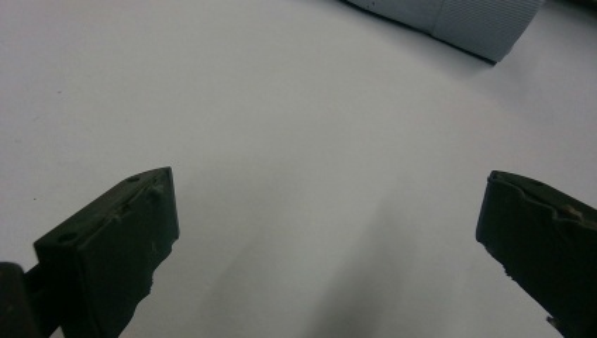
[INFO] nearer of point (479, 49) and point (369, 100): Point (369, 100).
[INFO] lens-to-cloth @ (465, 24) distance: 22 cm.
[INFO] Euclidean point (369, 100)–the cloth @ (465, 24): 10 cm.
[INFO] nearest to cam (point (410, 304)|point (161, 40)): Point (410, 304).
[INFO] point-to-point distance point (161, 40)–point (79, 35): 5 cm.
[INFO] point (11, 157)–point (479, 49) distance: 29 cm.
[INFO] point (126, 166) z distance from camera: 14 cm.
